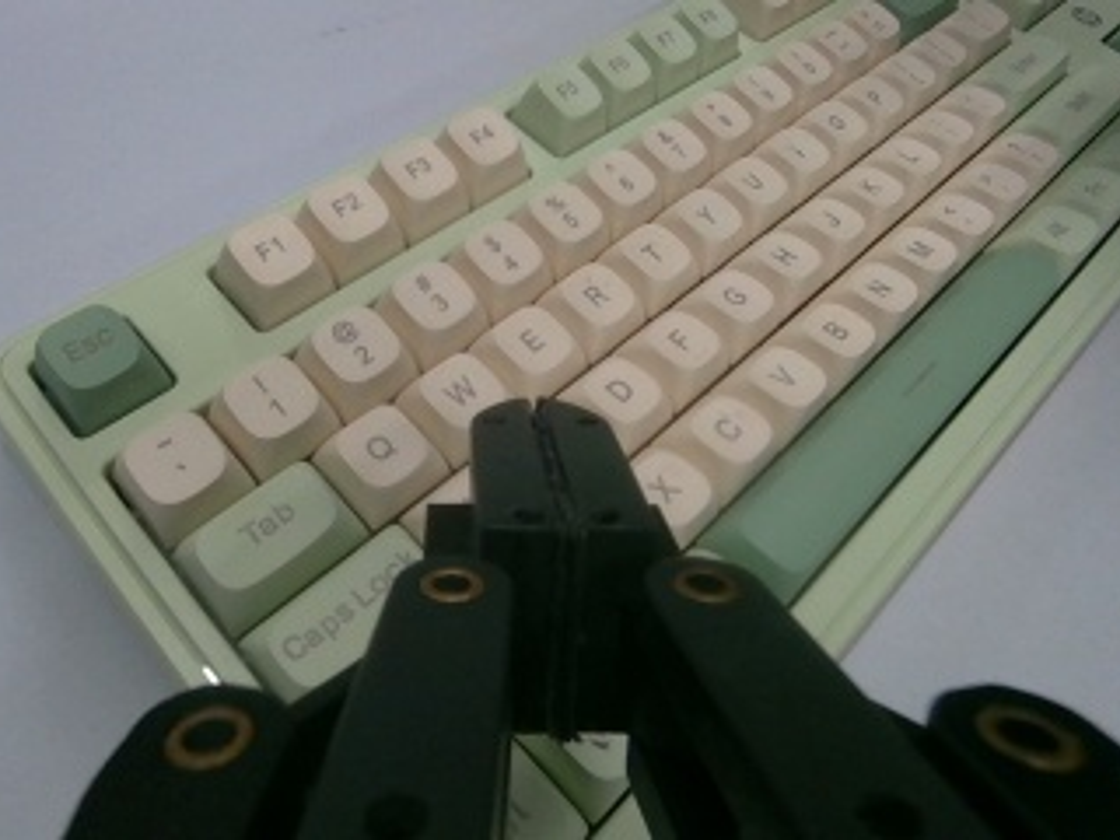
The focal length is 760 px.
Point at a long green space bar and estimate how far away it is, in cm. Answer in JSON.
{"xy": [778, 533], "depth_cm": 13.2}
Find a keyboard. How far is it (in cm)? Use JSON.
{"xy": [782, 232], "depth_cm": 17.2}
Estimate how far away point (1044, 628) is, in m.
0.15
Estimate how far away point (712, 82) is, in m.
0.20
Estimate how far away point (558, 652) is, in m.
0.07
